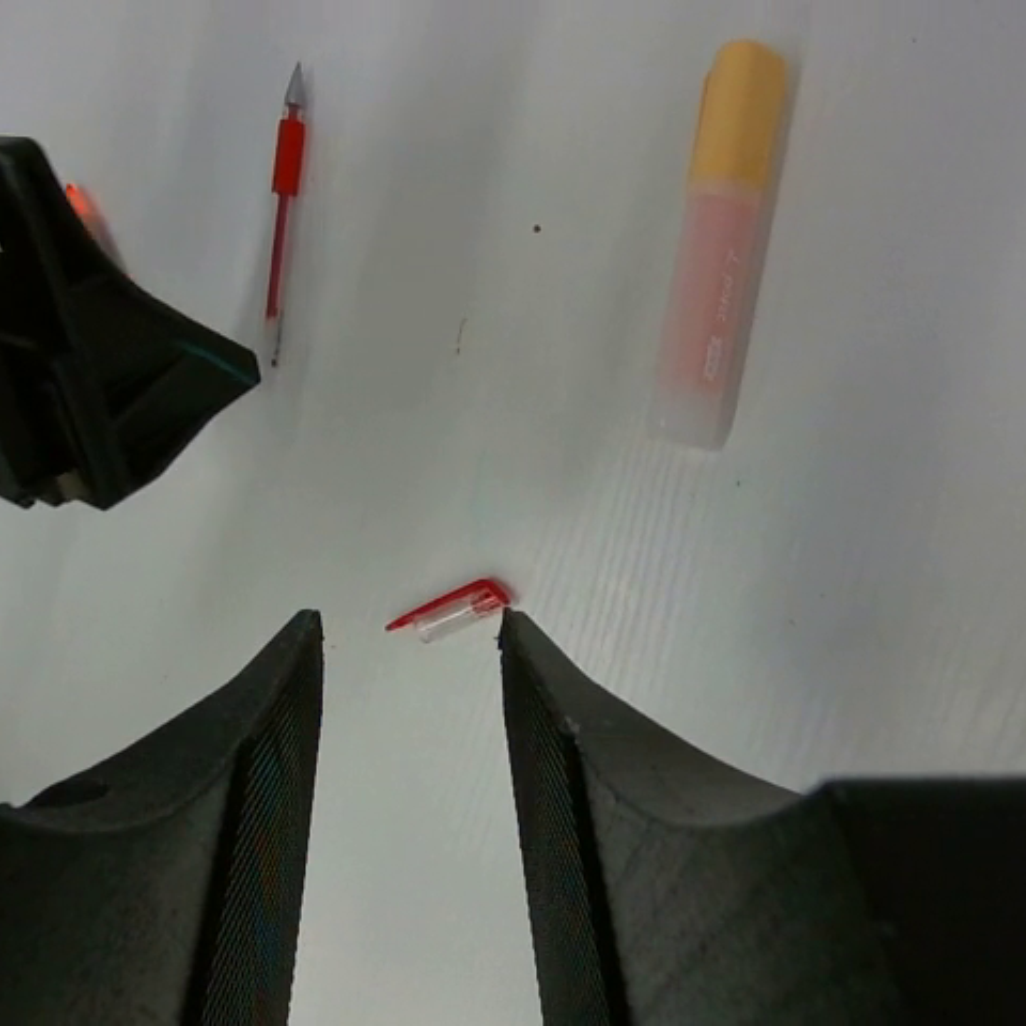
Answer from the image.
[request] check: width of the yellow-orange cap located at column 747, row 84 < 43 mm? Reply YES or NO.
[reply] YES
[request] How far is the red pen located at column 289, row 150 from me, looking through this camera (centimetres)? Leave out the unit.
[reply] 34.0
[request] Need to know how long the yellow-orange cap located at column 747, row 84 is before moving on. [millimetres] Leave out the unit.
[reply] 40
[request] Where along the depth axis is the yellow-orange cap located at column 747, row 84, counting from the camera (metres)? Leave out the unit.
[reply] 0.236
